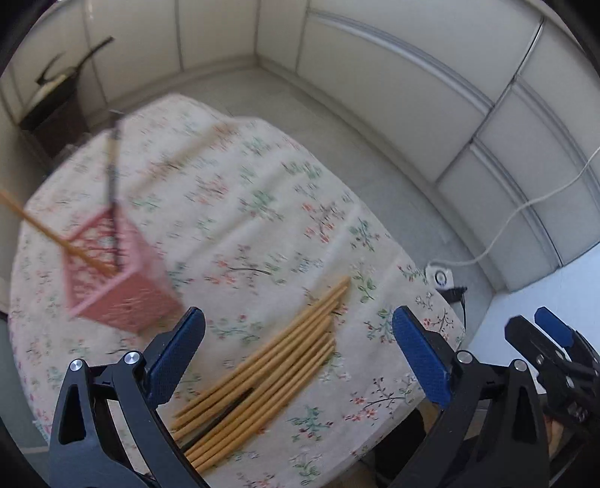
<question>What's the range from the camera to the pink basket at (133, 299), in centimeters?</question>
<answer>13.7 centimeters</answer>
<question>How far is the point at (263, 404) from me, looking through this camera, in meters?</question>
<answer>0.176 meters</answer>
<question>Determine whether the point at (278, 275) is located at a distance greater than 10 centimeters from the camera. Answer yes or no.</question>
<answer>yes</answer>
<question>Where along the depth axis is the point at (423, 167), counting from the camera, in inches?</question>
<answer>23.9 inches</answer>
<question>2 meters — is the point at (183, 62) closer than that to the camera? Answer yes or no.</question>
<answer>yes</answer>
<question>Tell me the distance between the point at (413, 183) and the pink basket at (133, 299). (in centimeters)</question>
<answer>82.2 centimeters</answer>
